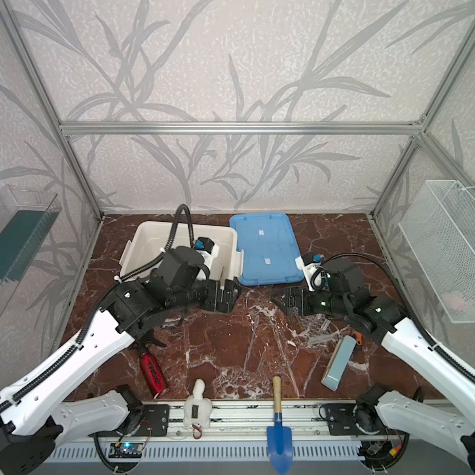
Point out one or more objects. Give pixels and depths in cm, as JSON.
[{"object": "teal grey rectangular box", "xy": [331, 377], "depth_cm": 78.0}, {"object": "white plastic figurine", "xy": [198, 408], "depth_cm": 73.7}]
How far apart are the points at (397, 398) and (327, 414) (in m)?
0.203
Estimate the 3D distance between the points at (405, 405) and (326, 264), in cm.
32.3
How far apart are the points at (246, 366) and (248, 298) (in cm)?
21.9
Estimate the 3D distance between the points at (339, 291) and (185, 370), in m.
0.503
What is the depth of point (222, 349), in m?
0.876
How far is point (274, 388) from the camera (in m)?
0.792
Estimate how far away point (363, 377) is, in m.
0.824
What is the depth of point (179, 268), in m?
0.476
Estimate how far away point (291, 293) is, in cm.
66.8
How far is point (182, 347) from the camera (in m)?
0.881
